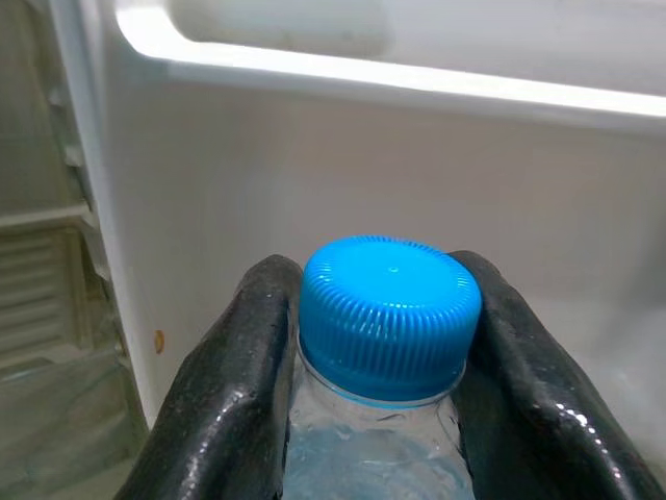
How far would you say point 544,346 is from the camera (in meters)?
0.063

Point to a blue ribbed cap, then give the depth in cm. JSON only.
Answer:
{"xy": [390, 307], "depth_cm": 6.2}

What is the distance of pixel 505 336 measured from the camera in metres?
0.064

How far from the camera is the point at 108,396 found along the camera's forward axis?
0.534m

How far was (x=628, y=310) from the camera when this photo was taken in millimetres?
288

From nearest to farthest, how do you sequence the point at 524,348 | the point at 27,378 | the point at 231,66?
the point at 524,348 → the point at 231,66 → the point at 27,378

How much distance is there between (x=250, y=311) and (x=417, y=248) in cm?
3.5

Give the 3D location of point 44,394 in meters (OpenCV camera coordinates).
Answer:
(-0.331, 0.173, 0.477)

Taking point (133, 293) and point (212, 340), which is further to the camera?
point (133, 293)

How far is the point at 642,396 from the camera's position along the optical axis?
0.296 metres

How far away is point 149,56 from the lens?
14.4 centimetres

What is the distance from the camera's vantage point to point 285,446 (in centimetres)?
7.2

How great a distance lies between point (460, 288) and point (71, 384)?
0.558 meters

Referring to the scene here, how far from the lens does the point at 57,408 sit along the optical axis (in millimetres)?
501

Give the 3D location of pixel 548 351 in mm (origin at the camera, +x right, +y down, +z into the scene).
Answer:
(33, 16, 62)

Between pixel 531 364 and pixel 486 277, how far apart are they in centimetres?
2.1

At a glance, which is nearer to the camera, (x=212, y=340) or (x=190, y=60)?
(x=212, y=340)

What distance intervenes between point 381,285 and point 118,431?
651 mm
